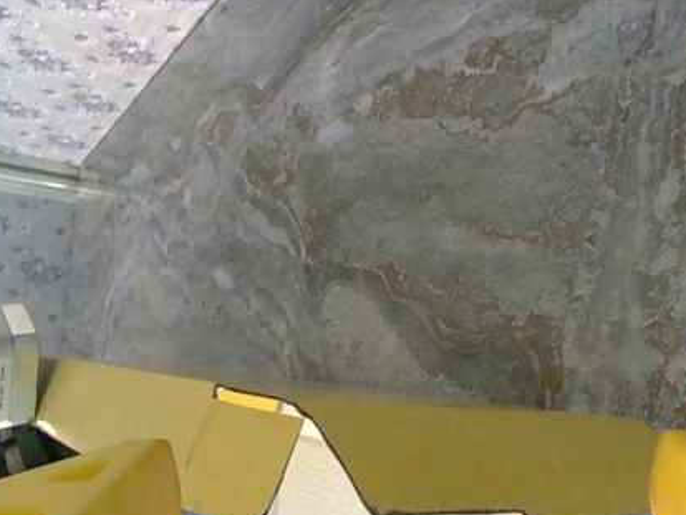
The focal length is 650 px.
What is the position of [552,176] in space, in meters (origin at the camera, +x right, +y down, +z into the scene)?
(0.083, -0.032, 0.249)

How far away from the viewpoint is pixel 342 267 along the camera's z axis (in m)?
0.36

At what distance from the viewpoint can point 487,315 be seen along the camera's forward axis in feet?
0.88

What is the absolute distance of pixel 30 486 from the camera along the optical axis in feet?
0.27

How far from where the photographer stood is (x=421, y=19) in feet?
1.08

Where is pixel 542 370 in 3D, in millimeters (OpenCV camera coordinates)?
(76, 43, 243)

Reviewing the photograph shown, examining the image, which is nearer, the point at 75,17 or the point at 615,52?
the point at 615,52

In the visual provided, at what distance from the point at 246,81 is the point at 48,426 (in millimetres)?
306

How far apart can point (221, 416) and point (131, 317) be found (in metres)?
0.50

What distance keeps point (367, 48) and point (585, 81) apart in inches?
6.28

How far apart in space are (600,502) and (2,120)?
2.617 ft

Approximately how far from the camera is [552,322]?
0.792 feet

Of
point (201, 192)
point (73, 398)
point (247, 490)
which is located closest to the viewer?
point (247, 490)

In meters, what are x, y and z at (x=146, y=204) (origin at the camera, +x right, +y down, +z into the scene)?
(-0.189, -0.053, 0.650)

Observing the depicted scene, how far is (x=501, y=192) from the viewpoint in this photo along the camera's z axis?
0.887ft

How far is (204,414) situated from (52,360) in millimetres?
148

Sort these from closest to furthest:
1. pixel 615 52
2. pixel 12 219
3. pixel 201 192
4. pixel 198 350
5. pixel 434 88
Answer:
pixel 615 52 < pixel 434 88 < pixel 198 350 < pixel 201 192 < pixel 12 219

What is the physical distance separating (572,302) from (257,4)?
37.1 cm

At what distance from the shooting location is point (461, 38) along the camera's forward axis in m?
0.30

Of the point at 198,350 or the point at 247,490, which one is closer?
the point at 247,490

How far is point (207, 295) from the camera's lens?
50.4 centimetres

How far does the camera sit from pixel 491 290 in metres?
0.27
